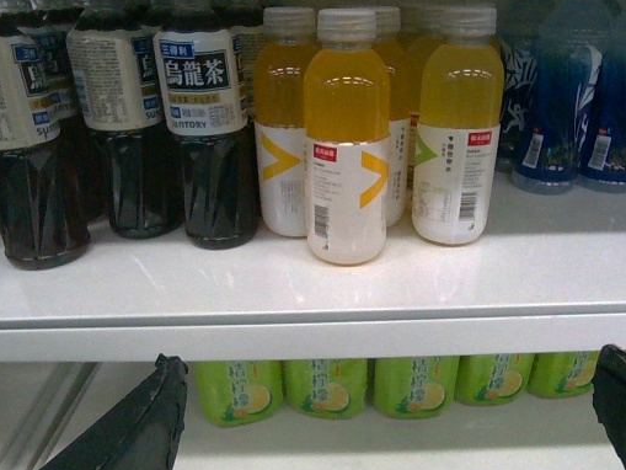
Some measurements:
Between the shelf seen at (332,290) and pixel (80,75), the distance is 253 mm.
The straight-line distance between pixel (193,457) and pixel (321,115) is 414 mm.
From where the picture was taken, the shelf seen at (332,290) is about 355 mm away.
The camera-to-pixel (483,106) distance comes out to 368 mm.
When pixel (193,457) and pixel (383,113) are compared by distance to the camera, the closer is pixel (383,113).
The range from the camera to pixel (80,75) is 388 mm.
